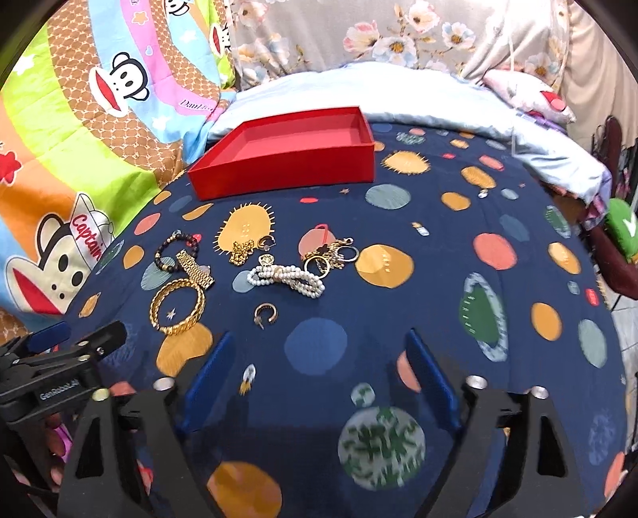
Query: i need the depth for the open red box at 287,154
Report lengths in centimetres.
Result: It's about 25.6 cm away.
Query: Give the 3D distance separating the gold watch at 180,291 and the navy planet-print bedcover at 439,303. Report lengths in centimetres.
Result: approx 22.5 cm
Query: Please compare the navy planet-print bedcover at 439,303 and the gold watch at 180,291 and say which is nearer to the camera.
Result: The navy planet-print bedcover is closer to the camera.
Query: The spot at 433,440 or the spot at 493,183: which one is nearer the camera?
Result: The spot at 433,440 is closer to the camera.
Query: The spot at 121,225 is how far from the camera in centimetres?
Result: 32.4 cm.
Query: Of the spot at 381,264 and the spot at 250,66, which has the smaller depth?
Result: the spot at 381,264
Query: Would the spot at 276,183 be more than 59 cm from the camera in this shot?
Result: No.
